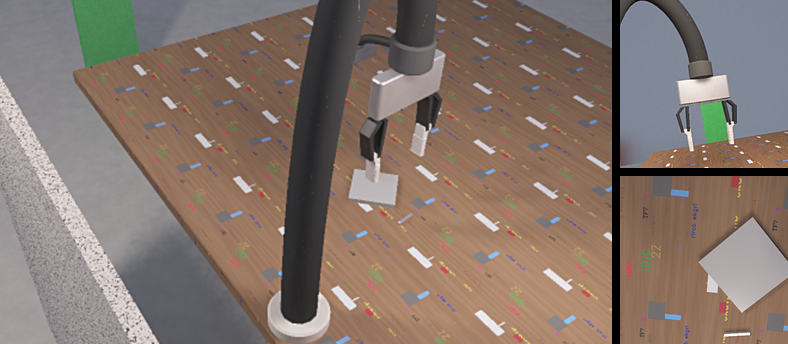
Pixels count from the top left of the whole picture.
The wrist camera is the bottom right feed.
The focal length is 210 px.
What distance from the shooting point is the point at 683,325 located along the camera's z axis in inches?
10.73

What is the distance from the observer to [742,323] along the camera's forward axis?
0.863 feet

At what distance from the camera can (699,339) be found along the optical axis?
27.3 cm

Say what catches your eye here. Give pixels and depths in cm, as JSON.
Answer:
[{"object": "tile", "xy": [747, 265], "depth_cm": 24.1}]

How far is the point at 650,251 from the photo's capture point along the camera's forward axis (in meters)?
0.262

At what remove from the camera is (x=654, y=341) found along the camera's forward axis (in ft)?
0.921

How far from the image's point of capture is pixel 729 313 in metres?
0.263

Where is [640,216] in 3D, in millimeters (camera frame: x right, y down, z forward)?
(-74, -51, 256)

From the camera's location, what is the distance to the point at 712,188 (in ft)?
0.791

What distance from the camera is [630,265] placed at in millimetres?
267

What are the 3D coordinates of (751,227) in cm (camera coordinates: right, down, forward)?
(5.4, -3.7, 23.4)
